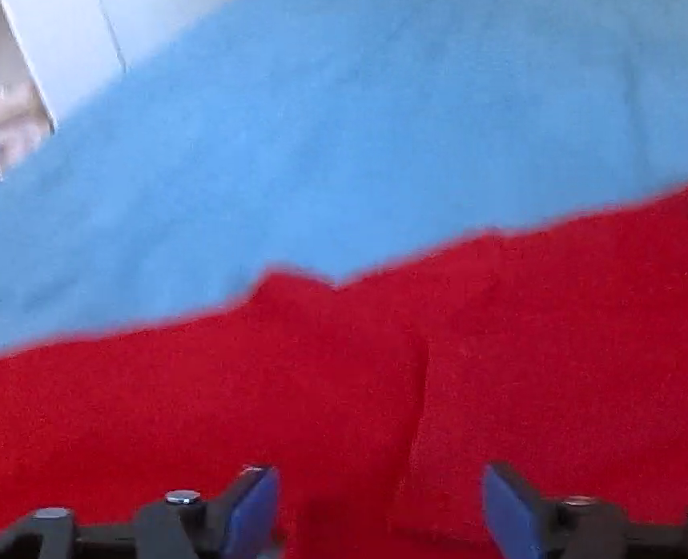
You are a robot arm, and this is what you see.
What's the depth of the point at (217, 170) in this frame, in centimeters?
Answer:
around 41.4cm
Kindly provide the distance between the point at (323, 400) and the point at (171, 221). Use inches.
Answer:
around 7.7in
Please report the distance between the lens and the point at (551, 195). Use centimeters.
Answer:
around 31.0cm
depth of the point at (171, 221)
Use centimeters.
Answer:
around 37.4cm
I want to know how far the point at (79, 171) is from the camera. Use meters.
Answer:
around 0.470m
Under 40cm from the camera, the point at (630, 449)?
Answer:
yes
